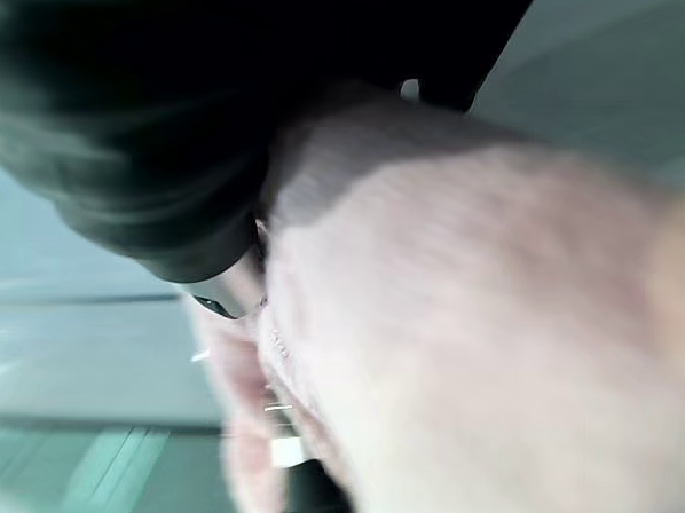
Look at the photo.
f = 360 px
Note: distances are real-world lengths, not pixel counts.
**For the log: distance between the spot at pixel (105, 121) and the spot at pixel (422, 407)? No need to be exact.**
~8 centimeters

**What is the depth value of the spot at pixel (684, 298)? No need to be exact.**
Depth: 6 centimeters.

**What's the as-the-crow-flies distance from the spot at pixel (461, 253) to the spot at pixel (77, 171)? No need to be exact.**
The distance is about 8 centimeters.

